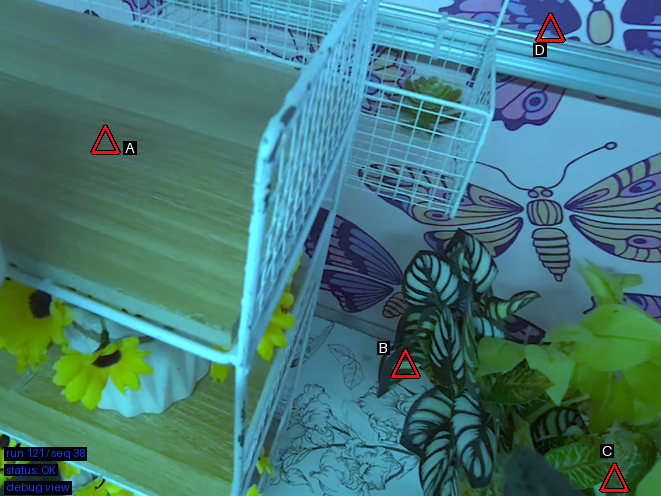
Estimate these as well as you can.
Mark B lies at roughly 15.5 inches from the camera.
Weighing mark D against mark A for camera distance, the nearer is mark A.
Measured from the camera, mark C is 13.1 inches away.
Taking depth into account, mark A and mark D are 15.9 inches apart.
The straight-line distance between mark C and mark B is 5.9 inches.
